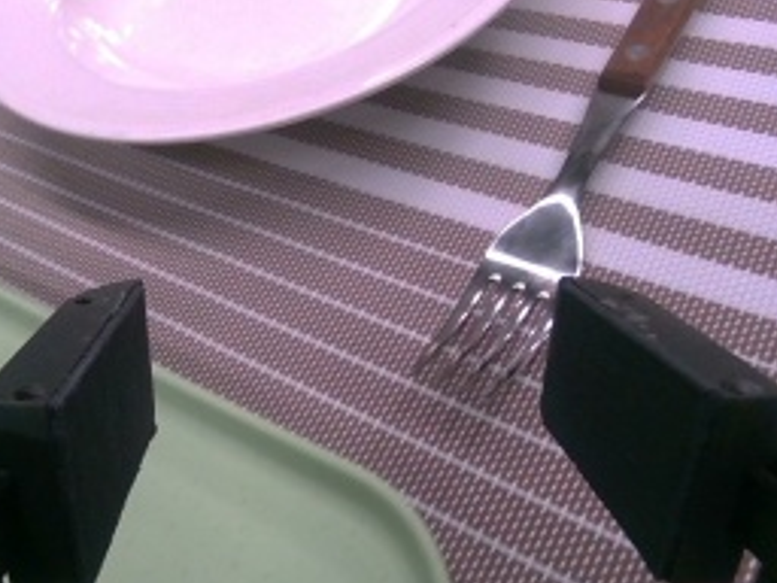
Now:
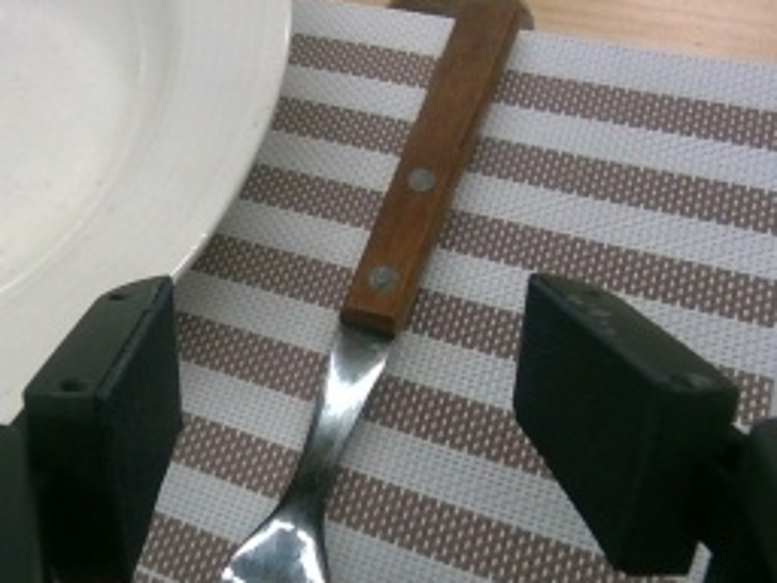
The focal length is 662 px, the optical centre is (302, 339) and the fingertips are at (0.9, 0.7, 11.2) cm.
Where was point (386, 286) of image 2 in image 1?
[640, 57]
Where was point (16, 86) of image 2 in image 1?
out of view
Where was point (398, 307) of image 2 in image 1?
[650, 68]
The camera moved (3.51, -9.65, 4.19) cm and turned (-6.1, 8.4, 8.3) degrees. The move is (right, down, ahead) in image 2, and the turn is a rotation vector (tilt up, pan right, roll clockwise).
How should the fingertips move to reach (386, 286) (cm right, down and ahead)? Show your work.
Match in image 1: (640, 57)
Lens distortion: small
With the camera's turn undone = (640, 57) rotated by (6.1, -8.4, -8.3) degrees = (492, -51)
Parallax in y = -51 − 286 = -337 px
Pixels from centre = -51 − 339 = -390 px
Depth = (focal length × move down − pixels from centre × move ahead) / parallax = (662 × (-9.65) − (-390) × 4.19) / (-337) = (-6388.3 − (-1634.1)) / (-337) = -4754.2 / (-337) = 14.1 cm
Right of the camera = (x − centre x) × depth / focal length = (386 − 302) × 14.1 / 662 = 1.8 cm
Down from the camera = (y − centre y) × depth / focal length = (286 − 339) × 14.1 / 662 = -1.1 cm
From the fingertips = (right, down, depth) − fingertips = (1.8, -1.1, 14.1) − (0.9, 0.7, 11.2) = (0.9, -1.8, 2.9) cm
Would closing now pinch that exact spot? no
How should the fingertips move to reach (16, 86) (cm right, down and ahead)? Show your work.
Match in image 1: out of view, so can't triangulate
Depth by eye ≈ 18.7 cm
Right of the camera = (x − centre x) × depth / focal length = (16 − 302) × 18.7 / 662 = -8.1 cm
Down from the camera = (y − centre y) × depth / focal length = (86 − 339) × 18.7 / 662 = -7.1 cm
From the fingertips = (right, down, depth) − fingertips = (-8.1, -7.1, 18.7) − (0.9, 0.7, 11.2) = (-9.0, -7.8, 7.5) cm
Would closing now pinch that exact spot? no
